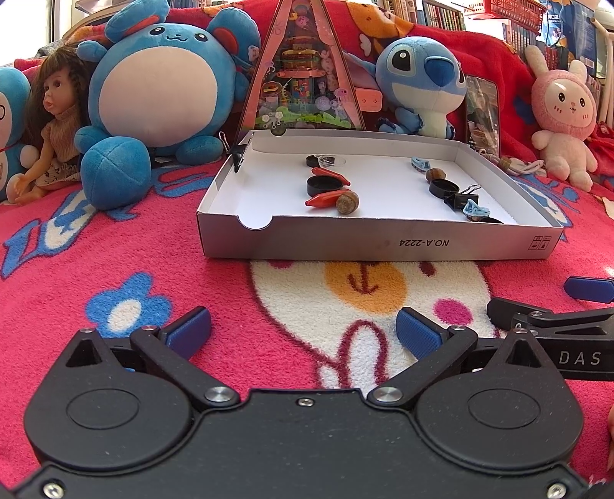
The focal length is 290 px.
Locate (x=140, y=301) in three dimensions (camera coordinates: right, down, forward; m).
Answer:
(-0.102, 0.037, 0.153)

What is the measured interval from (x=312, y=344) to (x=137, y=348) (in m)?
0.087

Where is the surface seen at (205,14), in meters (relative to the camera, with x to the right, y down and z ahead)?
(-0.143, -0.325, 0.295)

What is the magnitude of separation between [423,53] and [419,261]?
29.6 cm

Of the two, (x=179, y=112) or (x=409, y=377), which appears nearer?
(x=409, y=377)

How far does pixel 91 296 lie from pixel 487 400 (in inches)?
8.31

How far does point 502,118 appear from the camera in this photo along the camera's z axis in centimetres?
43.0

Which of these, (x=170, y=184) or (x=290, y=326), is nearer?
(x=290, y=326)

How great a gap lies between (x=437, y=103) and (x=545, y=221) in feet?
0.741

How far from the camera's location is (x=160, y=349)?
0.251 feet

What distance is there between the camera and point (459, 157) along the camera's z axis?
355 millimetres

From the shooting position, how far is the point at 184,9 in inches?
10.98

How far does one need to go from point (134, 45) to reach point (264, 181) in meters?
0.239

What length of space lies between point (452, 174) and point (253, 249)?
285mm

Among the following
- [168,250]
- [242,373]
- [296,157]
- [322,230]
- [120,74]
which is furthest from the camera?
[296,157]

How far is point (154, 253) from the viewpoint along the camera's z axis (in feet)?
0.621

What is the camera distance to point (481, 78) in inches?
15.73

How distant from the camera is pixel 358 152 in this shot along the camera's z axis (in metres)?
0.364

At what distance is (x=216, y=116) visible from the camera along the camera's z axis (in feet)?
1.061

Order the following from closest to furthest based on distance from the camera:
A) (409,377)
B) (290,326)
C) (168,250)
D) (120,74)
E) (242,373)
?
(409,377)
(242,373)
(290,326)
(168,250)
(120,74)

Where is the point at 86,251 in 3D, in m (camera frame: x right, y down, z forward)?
(-0.180, 0.008, 0.186)

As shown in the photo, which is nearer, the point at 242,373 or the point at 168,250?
the point at 242,373

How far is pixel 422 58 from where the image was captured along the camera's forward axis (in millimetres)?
300
